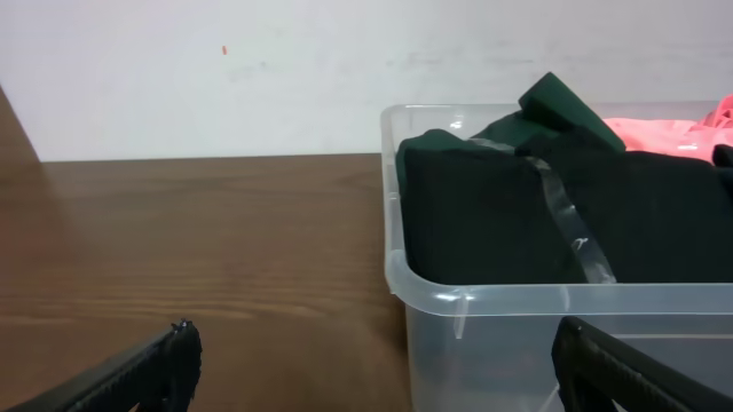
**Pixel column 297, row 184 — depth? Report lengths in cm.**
52.8 cm

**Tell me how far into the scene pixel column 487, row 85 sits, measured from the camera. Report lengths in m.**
0.573 m

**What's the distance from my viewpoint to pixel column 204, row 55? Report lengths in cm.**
54.2 cm

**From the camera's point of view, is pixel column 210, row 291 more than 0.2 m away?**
Yes

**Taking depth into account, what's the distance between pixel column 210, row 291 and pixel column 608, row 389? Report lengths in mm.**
341 mm

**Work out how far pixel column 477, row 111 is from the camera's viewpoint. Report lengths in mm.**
386 mm

